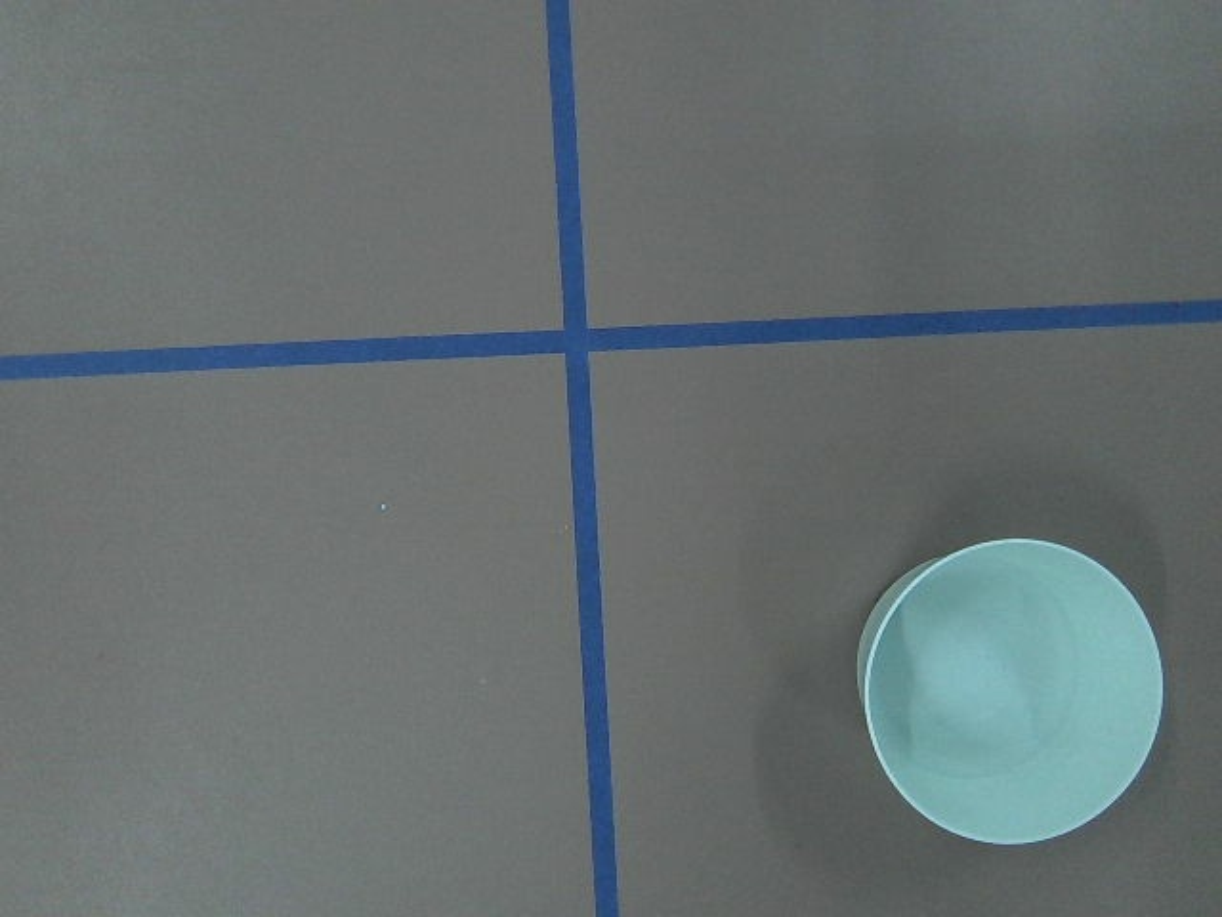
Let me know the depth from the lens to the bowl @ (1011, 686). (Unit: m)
Roughly 0.390 metres
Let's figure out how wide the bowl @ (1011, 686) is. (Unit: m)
Roughly 0.120 metres
